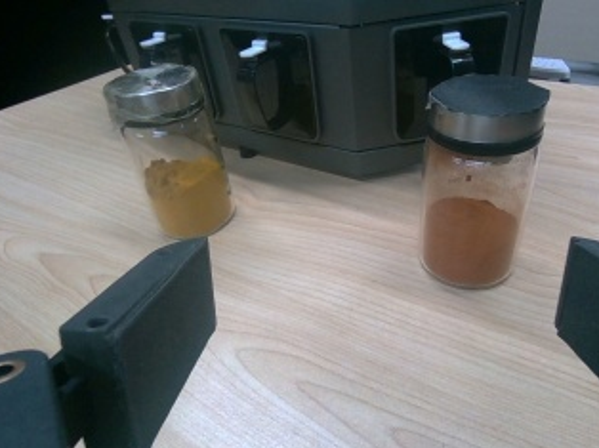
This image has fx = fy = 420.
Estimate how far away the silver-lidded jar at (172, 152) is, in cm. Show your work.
True size ≈ 5.6 cm
Endpoints: (137, 163), (215, 140)
Size in pixels = √((215 − 137)² + (163 − 140)²) = 81 px
Distance from the camera = focal length × true size / size in pixels = 420 × 5.6 / 81 = 29.0 cm
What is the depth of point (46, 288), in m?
0.29
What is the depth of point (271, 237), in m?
0.32
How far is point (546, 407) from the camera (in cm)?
19.8
